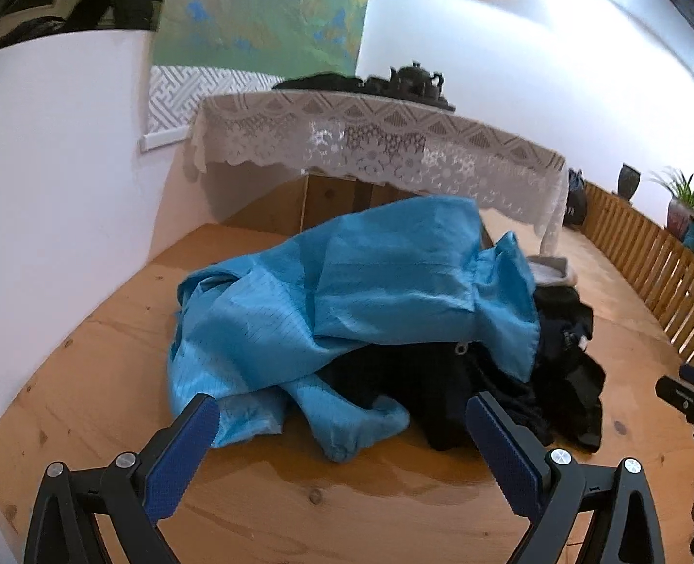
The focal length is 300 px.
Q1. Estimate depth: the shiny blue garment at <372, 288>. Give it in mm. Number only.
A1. 261

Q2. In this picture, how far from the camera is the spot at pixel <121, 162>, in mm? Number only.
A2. 338

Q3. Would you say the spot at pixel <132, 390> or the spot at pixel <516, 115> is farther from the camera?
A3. spot at pixel <516, 115>

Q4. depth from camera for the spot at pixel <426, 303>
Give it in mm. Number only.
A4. 233

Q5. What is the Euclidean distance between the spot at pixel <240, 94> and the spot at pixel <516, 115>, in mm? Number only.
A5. 1617

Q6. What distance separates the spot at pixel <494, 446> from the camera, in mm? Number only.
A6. 78

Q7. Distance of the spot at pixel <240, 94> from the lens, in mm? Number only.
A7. 452

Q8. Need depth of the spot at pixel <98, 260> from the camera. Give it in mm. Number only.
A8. 342

